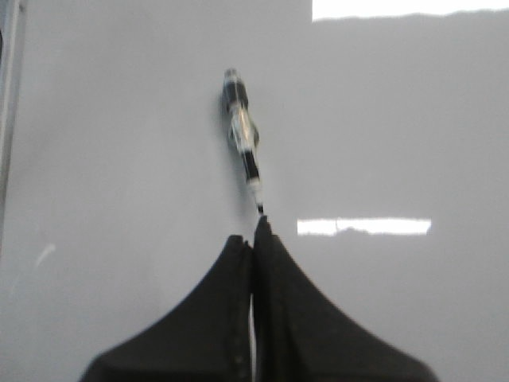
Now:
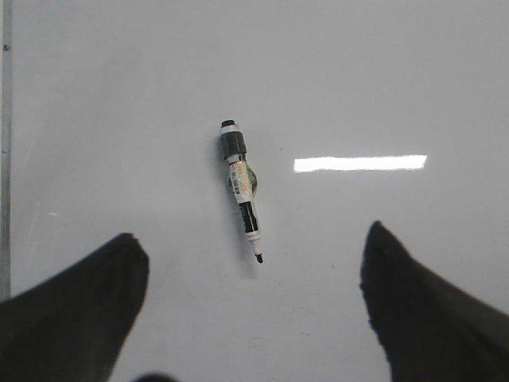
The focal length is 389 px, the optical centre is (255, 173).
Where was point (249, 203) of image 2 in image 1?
[251, 153]
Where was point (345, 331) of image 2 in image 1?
[350, 293]
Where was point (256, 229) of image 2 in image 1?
[256, 176]
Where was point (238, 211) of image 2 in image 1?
[240, 164]
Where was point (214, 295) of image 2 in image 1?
[211, 253]
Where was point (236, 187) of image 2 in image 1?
[237, 133]
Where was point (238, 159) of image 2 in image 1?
[240, 106]
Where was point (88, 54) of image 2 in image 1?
[100, 18]
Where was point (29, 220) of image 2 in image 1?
[26, 172]
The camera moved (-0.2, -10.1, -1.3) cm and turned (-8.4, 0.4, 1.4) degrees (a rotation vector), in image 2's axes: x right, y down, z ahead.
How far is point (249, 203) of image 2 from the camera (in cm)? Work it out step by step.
In image 1: (251, 153)
Lens distortion: small
Without the rotation = (251, 153) rotated by (8.4, -0.4, -1.4) degrees = (247, 95)
Shift in y = 95 - 203 = -108 px
Pixels from centre = 95 - 173 = -78 px
Depth = (focal length * move down - pixels from centre * move ahead) / shift = (389 * (-10.1) - (-78) * (-1.3)) / (-108) = (-3928.9 - 101.4) / (-108) = -4030.3 / (-108) = 37.3 cm
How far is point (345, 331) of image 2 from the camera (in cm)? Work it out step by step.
In image 1: (350, 293)
Lens distortion: small
Without the rotation = (350, 293) rotated by (8.4, -0.4, -1.4) degrees = (346, 230)
Shift in y = 230 - 331 = -101 px
Pixels from centre = 230 - 173 = 57 px
Depth = (focal length * move down - pixels from centre * move ahead) / shift = (389 * (-10.1) - 57 * (-1.3)) / (-101) = (-3928.9 - (-74.1)) / (-101) = -3854.8 / (-101) = 38.2 cm
